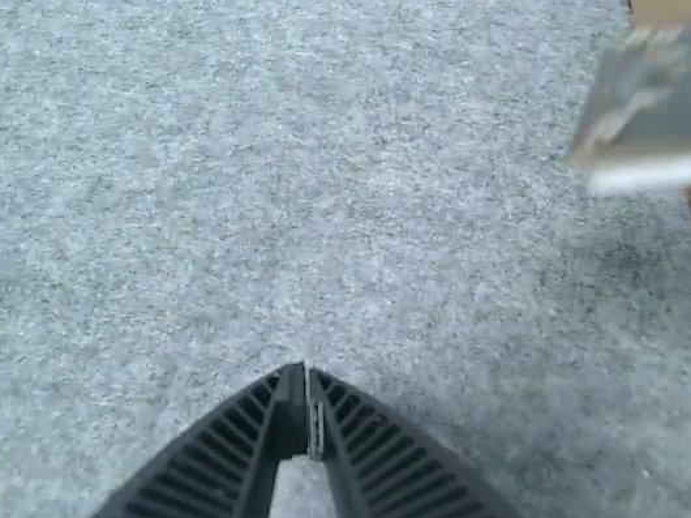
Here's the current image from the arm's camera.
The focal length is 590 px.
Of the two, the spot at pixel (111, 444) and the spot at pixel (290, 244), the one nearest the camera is the spot at pixel (111, 444).
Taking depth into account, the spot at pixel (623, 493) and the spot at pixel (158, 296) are 16.4cm apart.
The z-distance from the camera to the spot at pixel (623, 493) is 17.7cm.
